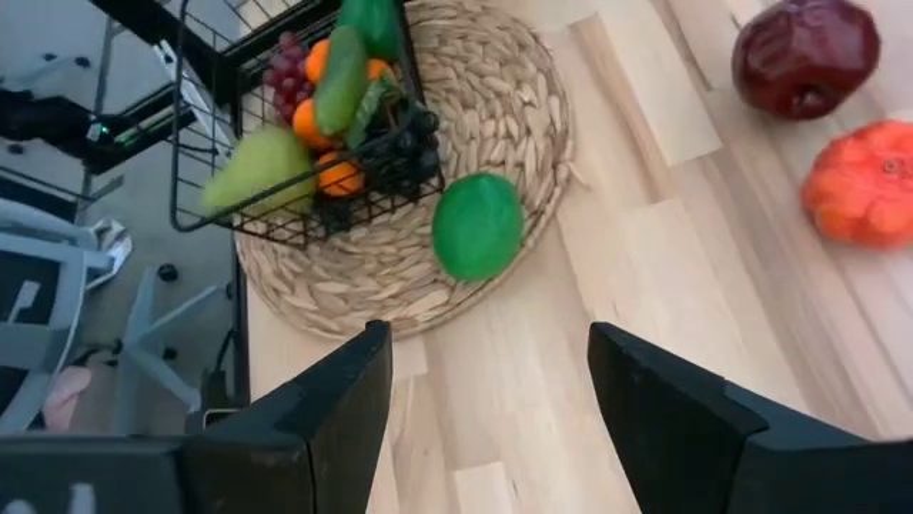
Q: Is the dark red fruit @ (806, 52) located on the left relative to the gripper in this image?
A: No
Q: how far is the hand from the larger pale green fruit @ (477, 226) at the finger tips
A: Distance is 9.0 inches.
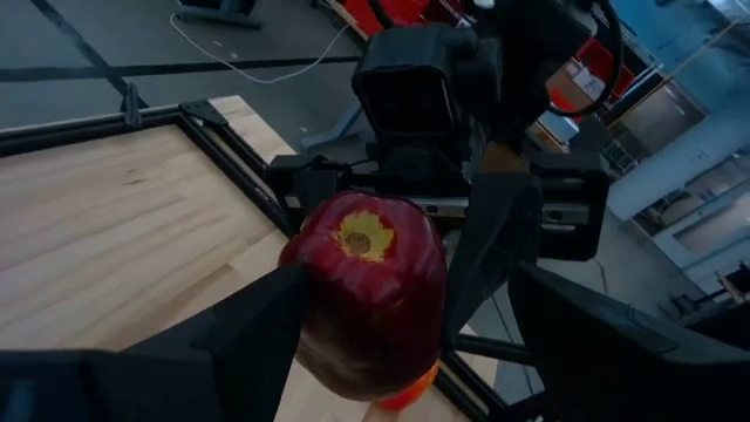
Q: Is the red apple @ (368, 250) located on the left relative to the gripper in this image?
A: Yes
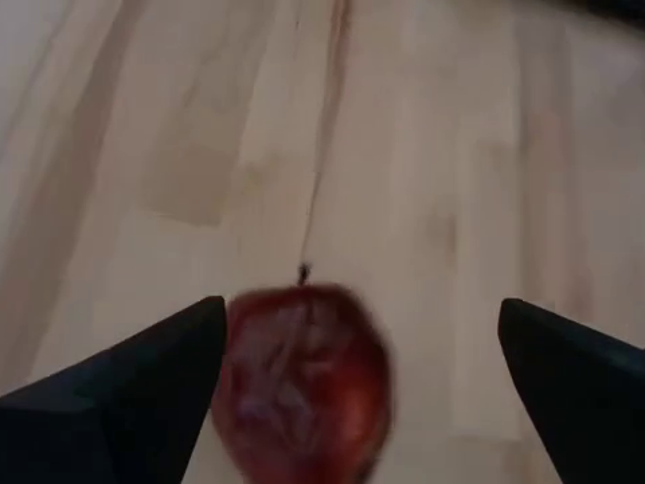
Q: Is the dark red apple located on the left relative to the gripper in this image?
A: Yes
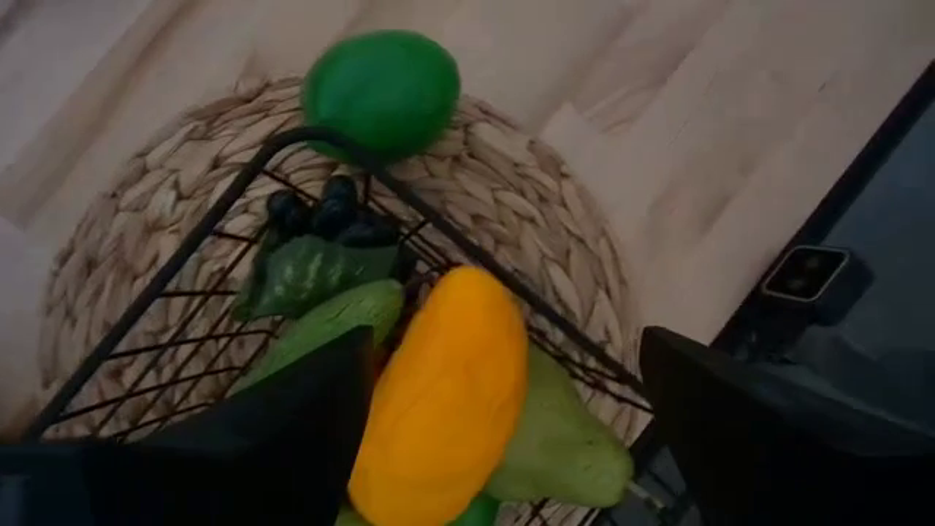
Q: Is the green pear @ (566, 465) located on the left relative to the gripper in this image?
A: No
